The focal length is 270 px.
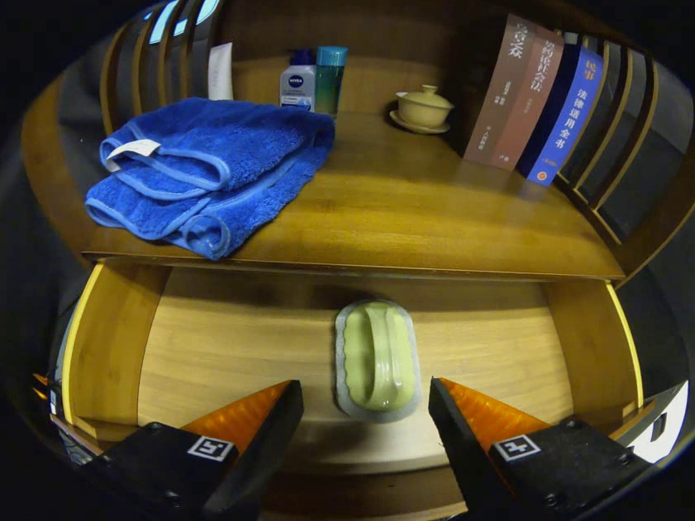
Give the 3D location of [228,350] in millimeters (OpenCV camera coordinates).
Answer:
(-120, 99, 236)

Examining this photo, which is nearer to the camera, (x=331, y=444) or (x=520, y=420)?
(x=520, y=420)

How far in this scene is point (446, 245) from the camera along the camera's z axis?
0.187m

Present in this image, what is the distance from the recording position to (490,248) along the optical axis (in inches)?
7.42

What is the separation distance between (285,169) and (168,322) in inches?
8.72

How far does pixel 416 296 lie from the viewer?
0.292 m

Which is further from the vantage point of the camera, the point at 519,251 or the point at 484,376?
the point at 484,376

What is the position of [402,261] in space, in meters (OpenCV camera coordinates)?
(0.035, 0.000, 0.173)

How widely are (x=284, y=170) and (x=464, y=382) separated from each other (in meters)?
0.280

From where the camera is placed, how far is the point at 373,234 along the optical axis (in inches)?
7.42

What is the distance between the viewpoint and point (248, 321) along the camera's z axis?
0.258m

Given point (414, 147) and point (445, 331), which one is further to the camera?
point (414, 147)

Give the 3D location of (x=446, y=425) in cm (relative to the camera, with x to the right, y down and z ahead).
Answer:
(4.3, 8.6, 9.5)

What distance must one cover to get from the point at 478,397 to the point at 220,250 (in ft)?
0.531

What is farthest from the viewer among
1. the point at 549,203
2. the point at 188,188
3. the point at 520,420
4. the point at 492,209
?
the point at 549,203

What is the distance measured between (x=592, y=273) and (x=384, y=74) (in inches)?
16.34

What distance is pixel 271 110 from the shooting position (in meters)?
0.202

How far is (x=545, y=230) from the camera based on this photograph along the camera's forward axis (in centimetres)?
21.4

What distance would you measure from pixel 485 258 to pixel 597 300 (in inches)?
6.83

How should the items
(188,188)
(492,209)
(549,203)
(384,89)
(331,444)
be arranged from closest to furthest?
(188,188), (331,444), (492,209), (549,203), (384,89)

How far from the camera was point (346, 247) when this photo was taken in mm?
179

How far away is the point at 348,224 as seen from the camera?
19.4cm

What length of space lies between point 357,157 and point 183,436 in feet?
0.970
